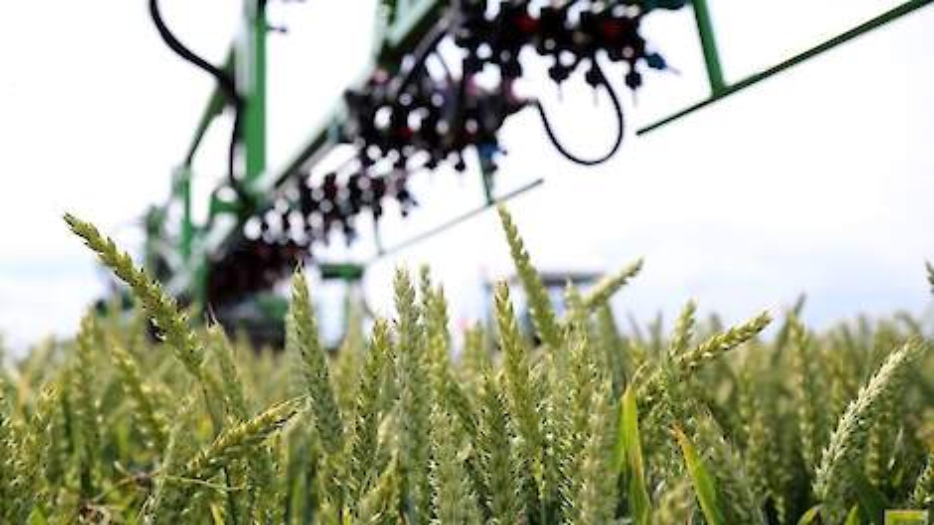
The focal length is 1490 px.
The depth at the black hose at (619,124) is three hundred eighty-six centimetres.
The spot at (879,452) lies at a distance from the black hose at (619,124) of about one hundred fifty-two centimetres.
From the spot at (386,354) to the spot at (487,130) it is three hundred one centimetres.
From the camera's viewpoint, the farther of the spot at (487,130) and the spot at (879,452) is the spot at (487,130).
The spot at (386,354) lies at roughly two hundred twenty-one centimetres from the camera.
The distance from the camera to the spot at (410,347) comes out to two hundred twenty centimetres.
